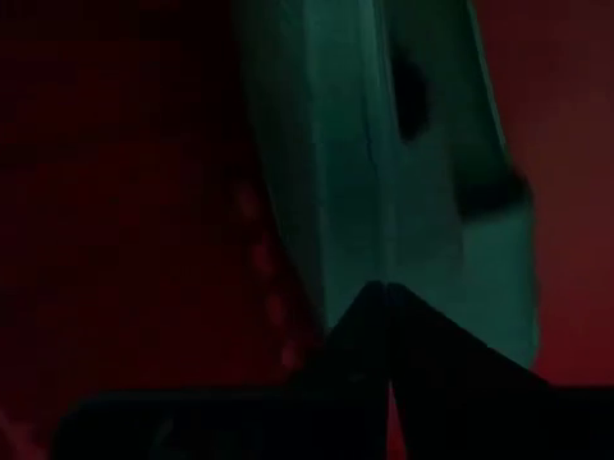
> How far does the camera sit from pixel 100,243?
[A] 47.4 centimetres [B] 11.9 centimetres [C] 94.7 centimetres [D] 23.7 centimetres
[B] 11.9 centimetres
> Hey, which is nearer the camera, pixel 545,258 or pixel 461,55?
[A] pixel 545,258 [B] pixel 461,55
[B] pixel 461,55
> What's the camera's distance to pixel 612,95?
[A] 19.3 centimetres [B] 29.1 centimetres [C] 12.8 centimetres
[A] 19.3 centimetres
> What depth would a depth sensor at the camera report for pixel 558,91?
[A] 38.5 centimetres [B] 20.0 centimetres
[B] 20.0 centimetres
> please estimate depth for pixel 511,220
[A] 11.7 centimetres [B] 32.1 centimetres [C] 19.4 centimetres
[C] 19.4 centimetres
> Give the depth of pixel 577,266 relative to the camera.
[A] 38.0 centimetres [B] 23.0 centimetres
[B] 23.0 centimetres
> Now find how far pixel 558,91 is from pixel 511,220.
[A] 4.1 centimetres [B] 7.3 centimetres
[B] 7.3 centimetres
